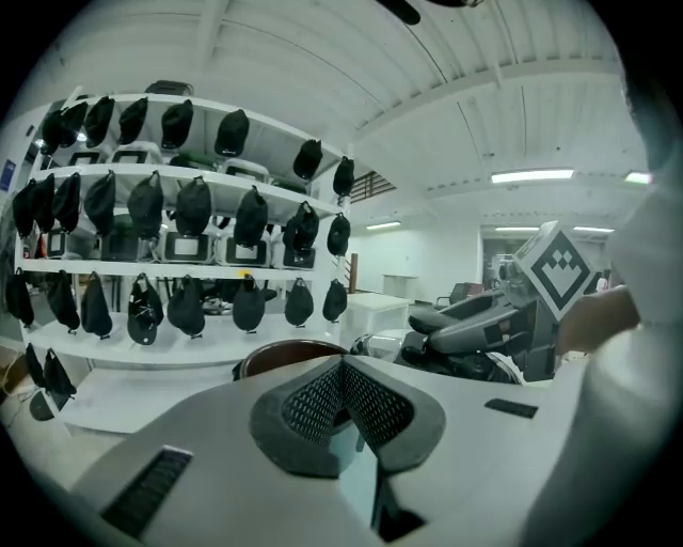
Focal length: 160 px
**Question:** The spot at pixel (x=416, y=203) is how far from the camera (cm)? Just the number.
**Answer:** 364.6

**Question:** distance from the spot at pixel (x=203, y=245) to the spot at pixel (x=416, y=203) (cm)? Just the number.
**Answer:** 430.4

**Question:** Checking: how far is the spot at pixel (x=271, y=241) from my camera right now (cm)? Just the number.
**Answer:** 100.5

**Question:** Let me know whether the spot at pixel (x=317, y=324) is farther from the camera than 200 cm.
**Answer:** no

